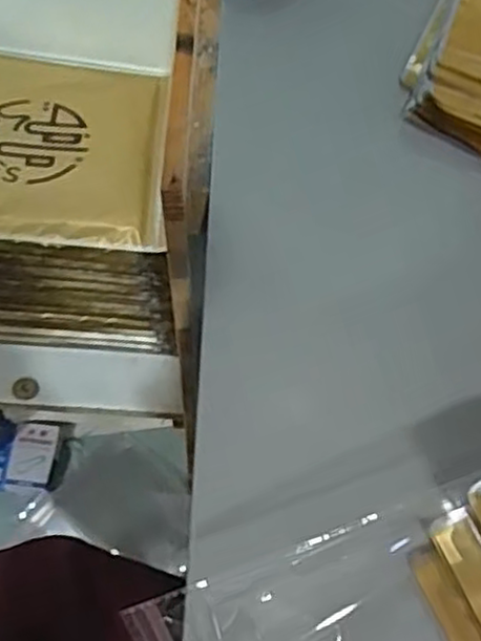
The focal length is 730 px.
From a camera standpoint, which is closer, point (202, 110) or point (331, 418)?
point (331, 418)

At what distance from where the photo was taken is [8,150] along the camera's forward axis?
2.365 feet

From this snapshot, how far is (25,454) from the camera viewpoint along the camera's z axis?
3.505 ft

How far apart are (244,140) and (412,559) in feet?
1.023

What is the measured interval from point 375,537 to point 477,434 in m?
0.089

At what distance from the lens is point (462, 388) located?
0.426m

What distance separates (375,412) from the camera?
1.377 ft

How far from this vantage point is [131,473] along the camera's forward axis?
1099mm

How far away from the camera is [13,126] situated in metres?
0.738

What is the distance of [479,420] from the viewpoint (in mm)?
416

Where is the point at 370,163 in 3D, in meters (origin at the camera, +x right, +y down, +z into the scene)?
(0.093, -0.110, 0.521)

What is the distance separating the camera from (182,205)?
49.9 cm

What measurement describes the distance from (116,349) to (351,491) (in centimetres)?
49.4

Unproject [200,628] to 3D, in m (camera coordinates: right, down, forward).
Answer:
(-0.020, 0.154, 0.355)

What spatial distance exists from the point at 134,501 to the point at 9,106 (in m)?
0.585

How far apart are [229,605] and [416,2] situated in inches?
18.35

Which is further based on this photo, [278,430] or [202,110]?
[202,110]

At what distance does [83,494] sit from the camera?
1.079 metres

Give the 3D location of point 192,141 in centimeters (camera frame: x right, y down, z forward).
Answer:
(-3.2, -12.2, 51.6)

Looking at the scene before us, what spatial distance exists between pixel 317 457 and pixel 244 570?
0.074 meters
